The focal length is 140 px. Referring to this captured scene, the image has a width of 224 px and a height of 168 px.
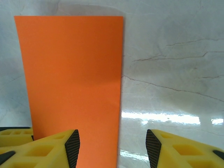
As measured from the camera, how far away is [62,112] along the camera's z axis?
0.138 metres

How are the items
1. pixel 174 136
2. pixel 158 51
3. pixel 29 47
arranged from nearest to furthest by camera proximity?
pixel 174 136
pixel 158 51
pixel 29 47

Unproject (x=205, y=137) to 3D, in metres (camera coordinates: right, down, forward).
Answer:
(0.076, 0.042, 0.108)

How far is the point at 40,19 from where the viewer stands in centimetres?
11.9

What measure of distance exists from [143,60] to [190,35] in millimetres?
36

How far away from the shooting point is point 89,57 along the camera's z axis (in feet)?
0.386

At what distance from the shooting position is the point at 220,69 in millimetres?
90

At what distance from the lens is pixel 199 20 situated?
0.087m

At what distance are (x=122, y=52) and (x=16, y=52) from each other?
147mm

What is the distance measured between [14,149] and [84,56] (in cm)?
8.0

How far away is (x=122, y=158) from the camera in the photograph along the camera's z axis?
155 millimetres

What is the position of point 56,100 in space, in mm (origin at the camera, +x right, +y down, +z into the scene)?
(-53, 16, 135)

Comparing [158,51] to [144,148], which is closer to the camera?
[158,51]

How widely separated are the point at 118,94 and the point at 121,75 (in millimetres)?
18

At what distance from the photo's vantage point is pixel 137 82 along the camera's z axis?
0.118 metres

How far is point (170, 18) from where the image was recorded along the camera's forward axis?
0.093 meters

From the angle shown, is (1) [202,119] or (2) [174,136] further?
(1) [202,119]
